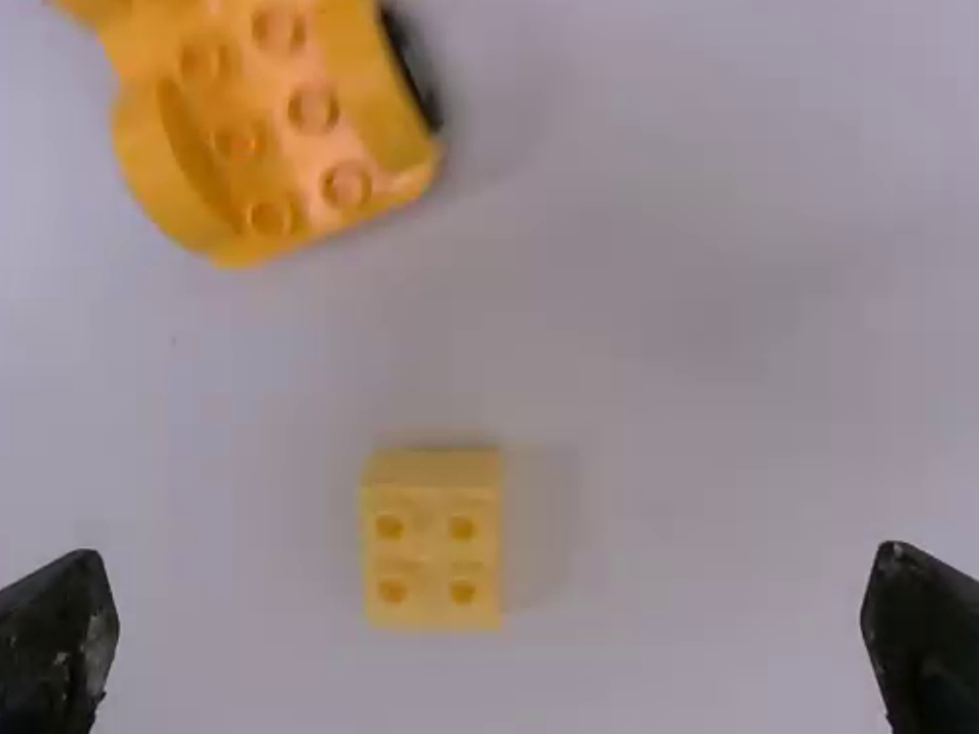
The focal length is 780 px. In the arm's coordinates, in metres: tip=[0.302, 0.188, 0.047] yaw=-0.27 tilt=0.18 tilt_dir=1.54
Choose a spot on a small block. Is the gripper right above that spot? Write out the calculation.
Small block: pixel (429, 537)
Where the gripper would land: (508, 357)
Gap right in the picture ≈ -0.017 m
Gap up in the picture ≈ -0.034 m
Picture right, in the arm's axes = (cos(yaw), sin(yaw)) = (cos(-0.27), sin(-0.27)) = (0.964, -0.267)
Picture up, in the arm's axes = (-sin(yaw), cos(yaw)) = (0.267, 0.964)
Move = gap right · picture right + gap up · picture up = -0.017 · (0.964, -0.267) + (-0.034) · (0.267, 0.964) = (-0.025, -0.028) m
New position = tip + move = (0.302, 0.188) + (-0.025, -0.028) = (0.277, 0.160) m
Distance to move = √((-0.025)² + (-0.028)²) = 0.038 m
Lined up (within 0.02 m)? 0.038 ≥ 0.02, so no
